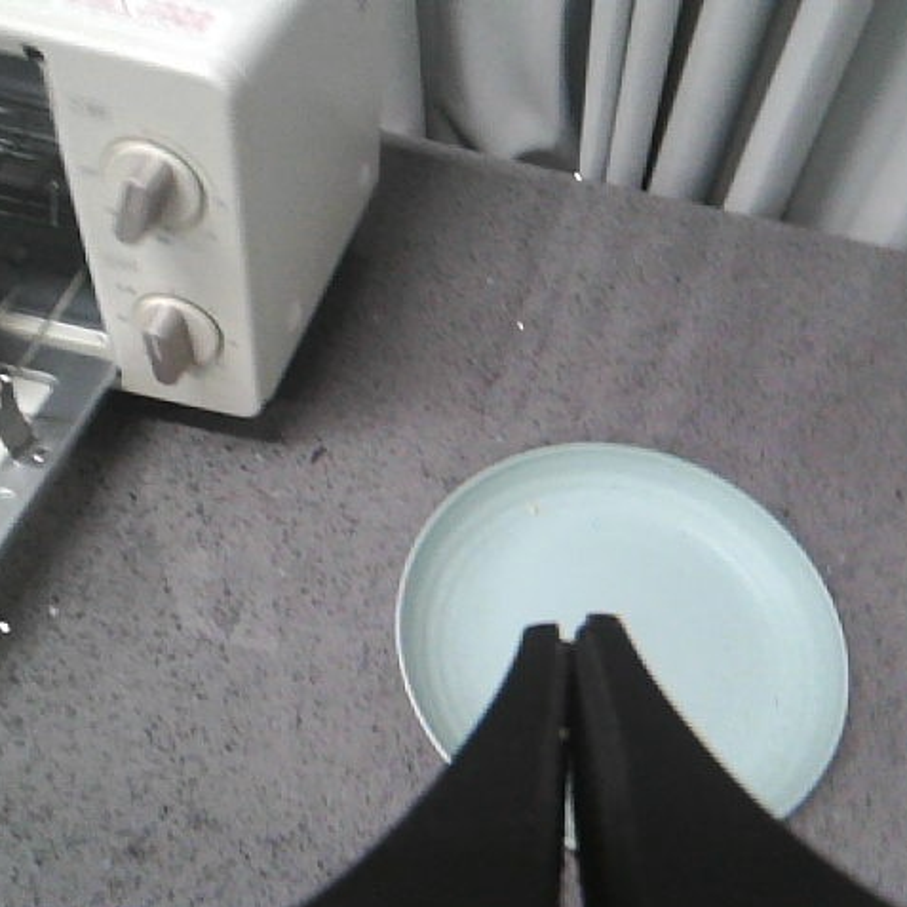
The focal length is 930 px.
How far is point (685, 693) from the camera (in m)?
0.418
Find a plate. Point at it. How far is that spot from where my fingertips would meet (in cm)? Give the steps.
Where the fingertips would meet: pixel (583, 689), depth ≈ 11.7 cm
Plate: pixel (563, 533), depth ≈ 45.8 cm
Ahead = object depth - fingertip depth = 45.8 - 11.7 = 34.1 cm
Right of the fingertips ≈ -0.8 cm
Down from the fingertips ≈ 1.6 cm
Straight-line distance = sqrt(ahead^2 + right^2 + down^2) = sqrt(34.1^2 + (-0.8)^2 + 1.6^2) = 34.1 cm
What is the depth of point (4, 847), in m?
0.330
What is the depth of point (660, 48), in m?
0.604
